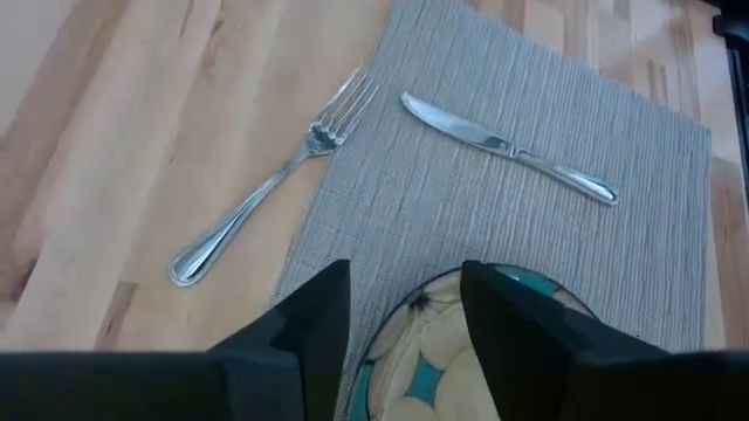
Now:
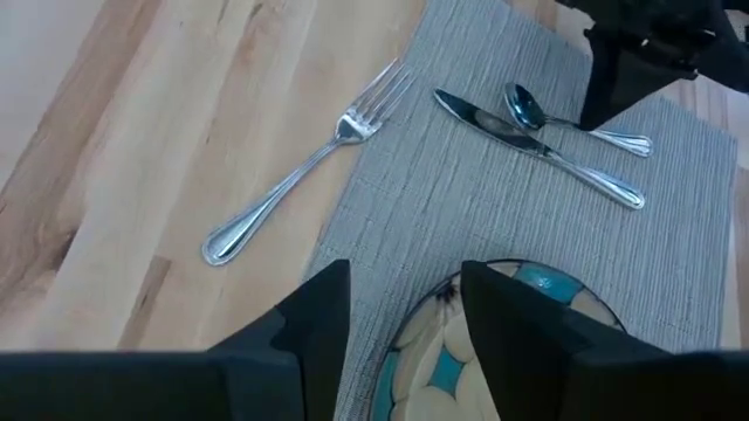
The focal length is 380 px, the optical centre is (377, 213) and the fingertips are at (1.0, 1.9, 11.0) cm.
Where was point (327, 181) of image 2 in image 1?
[295, 195]
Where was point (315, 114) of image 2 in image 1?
[281, 127]
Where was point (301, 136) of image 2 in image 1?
[268, 150]
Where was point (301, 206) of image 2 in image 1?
[269, 221]
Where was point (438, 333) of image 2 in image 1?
[413, 343]
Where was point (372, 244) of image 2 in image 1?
[344, 256]
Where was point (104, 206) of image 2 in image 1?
[65, 234]
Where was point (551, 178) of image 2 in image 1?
[525, 179]
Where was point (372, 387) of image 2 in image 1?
[346, 402]
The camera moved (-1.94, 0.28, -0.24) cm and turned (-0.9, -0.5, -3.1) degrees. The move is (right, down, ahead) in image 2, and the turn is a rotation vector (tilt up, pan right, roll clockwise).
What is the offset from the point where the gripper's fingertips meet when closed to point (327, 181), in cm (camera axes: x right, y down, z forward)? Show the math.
Same point in image 1: (295, 195)
Lens distortion: small
Without the rotation = (295, 195) rotated by (0.9, 0.5, 3.1) degrees = (300, 185)
Parallax in x = 300 − 327 = -27 px
Pixels from centre = 300 − 377 = -77 px
Depth = (focal length × move right − pixels from centre × move ahead) / parallax = (380 × (-1.94) − (-77) × (-0.24)) / (-27) = (-737.2 − 18.48) / (-27) = -755.68 / (-27) = 28.0 cm
Right of the camera = (x − centre x) × depth / focal length = (327 − 377) × 28.0 / 380 = -3.7 cm
Down from the camera = (y − centre y) × depth / focal length = (181 − 213) × 28.0 / 380 = -2.4 cm
From the fingertips = (right, down, depth) − fingertips = (-3.7, -2.4, 28.0) − (1.0, 1.9, 11.0) = (-4.7, -4.3, 17.0) cm
Between the fingers? no
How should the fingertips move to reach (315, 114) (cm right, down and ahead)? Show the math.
Same point in image 1: (281, 127)
Lens distortion: small
Without the rotation = (281, 127) rotated by (0.9, 0.5, 3.1) degrees = (289, 116)
Parallax in x = 289 − 315 = -26 px
Pixels from centre = 289 − 377 = -88 px
Depth = (focal length × move right − pixels from centre × move ahead) / parallax = (380 × (-1.94) − (-88) × (-0.24)) / (-26) = (-737.2 − 21.12) / (-26) = -758.32 / (-26) = 29.2 cm
Right of the camera = (x − centre x) × depth / focal length = (315 − 377) × 29.2 / 380 = -4.8 cm
Down from the camera = (y − centre y) × depth / focal length = (114 − 213) × 29.2 / 380 = -7.6 cm
From the fingertips = (right, down, depth) − fingertips = (-4.8, -7.6, 29.2) − (1.0, 1.9, 11.0) = (-5.8, -9.5, 18.2) cm
Between the fingers? no
